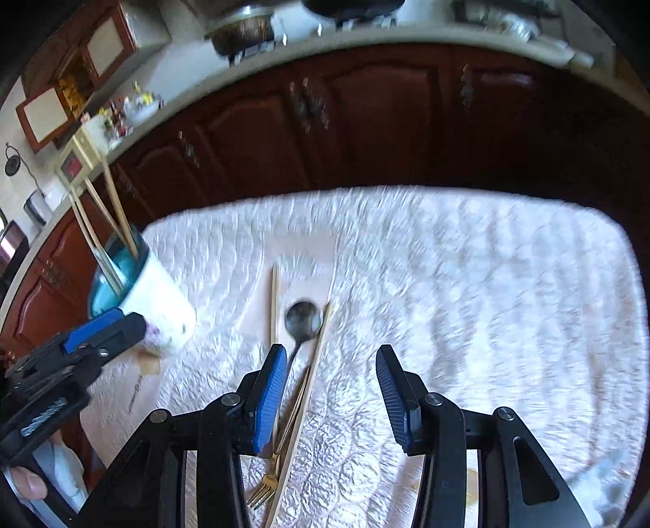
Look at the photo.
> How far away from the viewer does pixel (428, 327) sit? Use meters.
0.210 m.
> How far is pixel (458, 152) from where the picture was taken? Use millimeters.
554 mm.
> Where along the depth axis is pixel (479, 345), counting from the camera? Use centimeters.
18.4 cm.
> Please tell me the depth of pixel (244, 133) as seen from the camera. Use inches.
23.5 in.
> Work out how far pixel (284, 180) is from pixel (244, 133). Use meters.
0.205 m.
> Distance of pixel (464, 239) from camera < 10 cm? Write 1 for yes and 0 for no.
0
